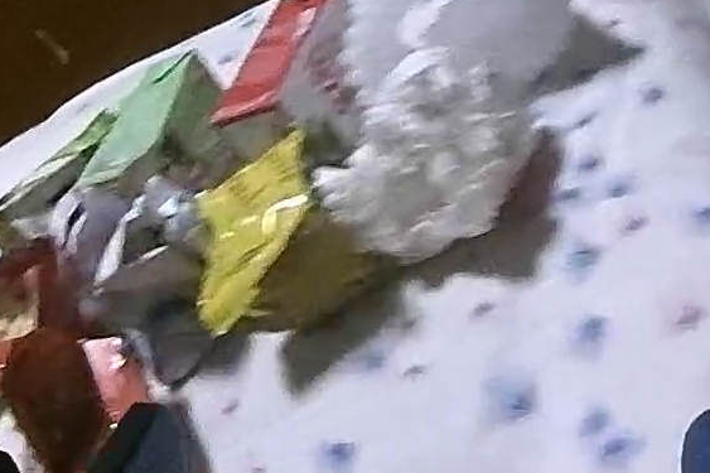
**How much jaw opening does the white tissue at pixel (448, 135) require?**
Approximately 0.050 metres.

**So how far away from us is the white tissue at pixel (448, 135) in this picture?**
Approximately 0.223 metres.

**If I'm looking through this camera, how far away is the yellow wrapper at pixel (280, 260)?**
Approximately 0.225 metres.

